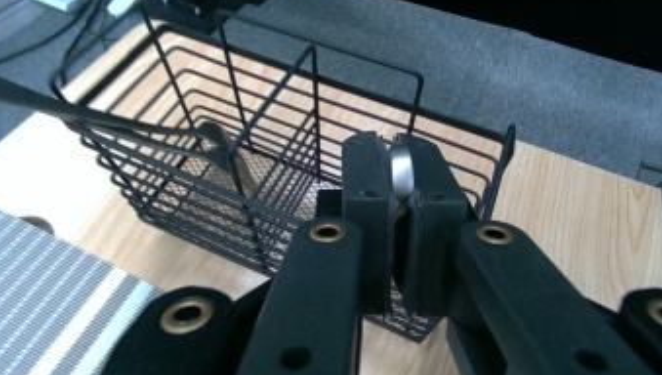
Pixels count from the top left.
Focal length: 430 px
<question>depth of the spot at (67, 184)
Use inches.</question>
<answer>approx. 13.4 inches</answer>
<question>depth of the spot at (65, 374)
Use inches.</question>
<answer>approx. 10.5 inches</answer>
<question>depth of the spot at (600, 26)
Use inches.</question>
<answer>approx. 42.4 inches</answer>
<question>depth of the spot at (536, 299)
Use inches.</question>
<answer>approx. 2.3 inches</answer>
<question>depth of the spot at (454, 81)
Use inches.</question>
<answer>approx. 52.9 inches</answer>
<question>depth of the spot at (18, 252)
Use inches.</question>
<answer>approx. 12.2 inches</answer>
